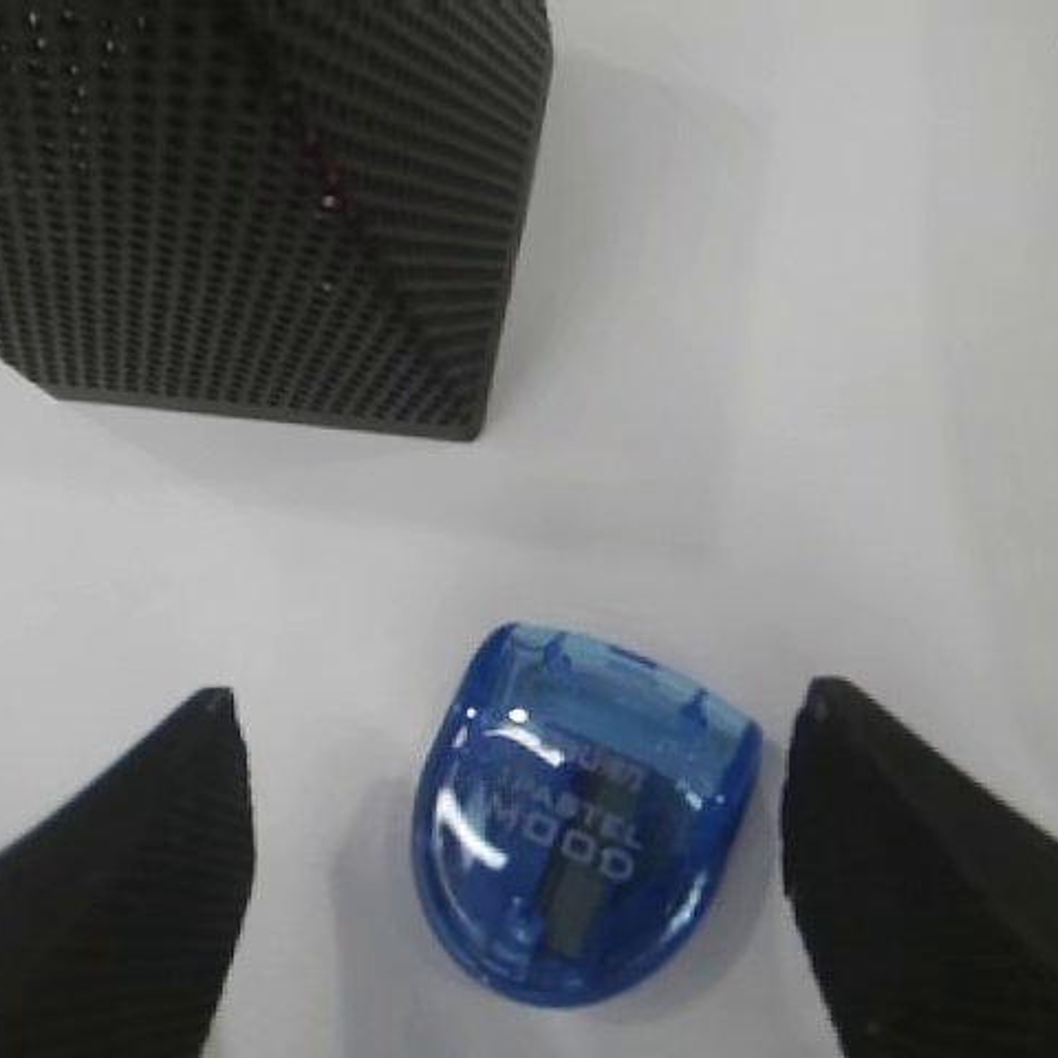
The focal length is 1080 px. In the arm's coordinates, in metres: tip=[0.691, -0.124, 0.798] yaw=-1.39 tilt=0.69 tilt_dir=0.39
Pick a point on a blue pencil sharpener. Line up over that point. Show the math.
Blue pencil sharpener: at (583, 814)
Where the gripper would land: (521, 717)
Offset right in the picture ≈ 0.007 m
Offset up in the picture ≈ -0.010 m
Picture right, in the arm's axes = (cos(yaw), sin(yaw)) = (cos(-1.39), sin(-1.39)) = (0.180, -0.984)
Picture up, in the arm's axes = (-sin(yaw), cos(yaw)) = (0.984, 0.180)
Move = offset right · picture right + offset up · picture up = 0.007 · (0.180, -0.984) + (-0.010) · (0.984, 0.180) = (-0.009, -0.009) m
Goal = tip + move = (0.691, -0.124) + (-0.009, -0.009) = (0.682, -0.133) m
Length of the move = √((-0.009)² + (-0.009)²) = 0.013 m
Lined up to begin with (within 0.02 m)? 0.013 < 0.02, so yes
